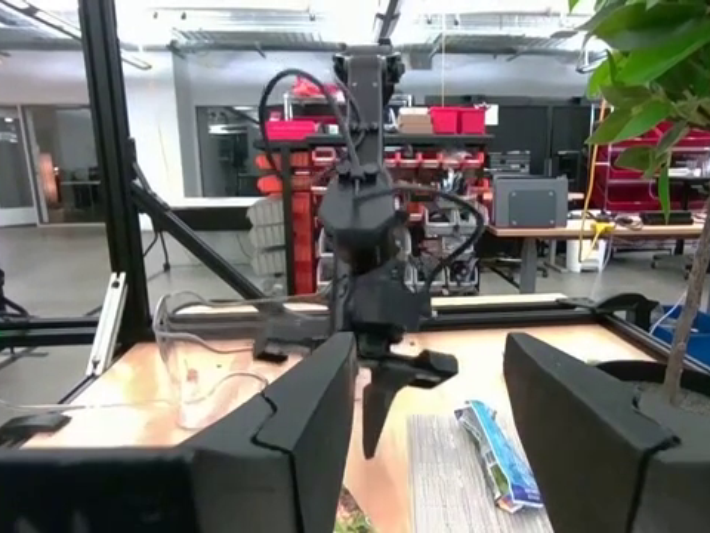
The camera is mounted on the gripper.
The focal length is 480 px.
> does the camera sit more than 4 m from the spot at pixel (243, 91)
[1] No
[2] Yes
[2]
> what's the gap in depth from the spot at pixel (482, 443) to the spot at pixel (148, 52)
[1] 4.14 m
[2] 2.00 m
[1]
> Which is the more distant of the spot at pixel (558, 117) and the spot at pixel (373, 317)?
[1] the spot at pixel (373, 317)
[2] the spot at pixel (558, 117)
[2]
> what is the distance from camera to the spot at pixel (465, 128) minus the distance to the spot at pixel (93, 338)
[1] 1.01 m
[2] 1.73 m
[2]
> How far apart are the spot at pixel (93, 338) and the spot at pixel (482, 443) in real space, point to point?
[1] 1.08 m
[2] 0.57 m
[3] 2.05 m
[4] 0.30 m
[2]
> Estimate the true distance between the spot at pixel (558, 117) and the spot at pixel (373, 317).
[1] 6.96 m
[2] 4.07 m
[3] 2.38 m
[4] 11.90 m
[2]
